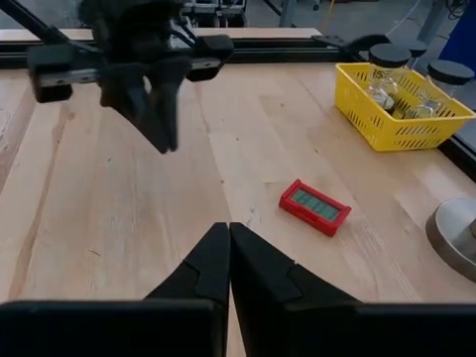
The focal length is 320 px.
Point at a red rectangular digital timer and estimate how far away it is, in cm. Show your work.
Pixel: (314, 207)
Endpoints: (287, 190), (341, 223)
Apparent size = sqrt((341 - 287)**2 + (223 - 190)**2) = 63 px
Actual size ~ 6.1 cm
Depth = focal length * actual size / apparent size = 320 * 6.1 / 63 = 31.0 cm
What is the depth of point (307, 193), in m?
0.338
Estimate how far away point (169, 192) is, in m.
0.349
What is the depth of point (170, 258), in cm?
29.0
